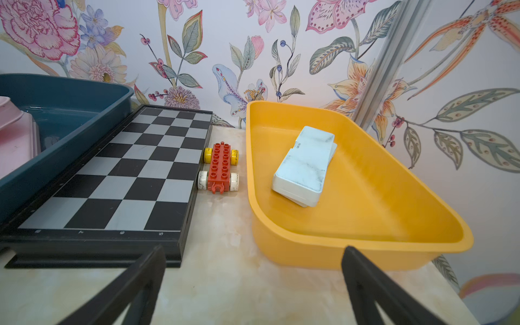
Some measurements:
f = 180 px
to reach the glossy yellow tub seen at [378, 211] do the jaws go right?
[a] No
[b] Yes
[b]
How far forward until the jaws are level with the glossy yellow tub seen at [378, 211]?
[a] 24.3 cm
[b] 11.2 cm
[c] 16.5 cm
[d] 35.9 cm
[c]
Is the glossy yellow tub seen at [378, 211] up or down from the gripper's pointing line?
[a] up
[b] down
[b]
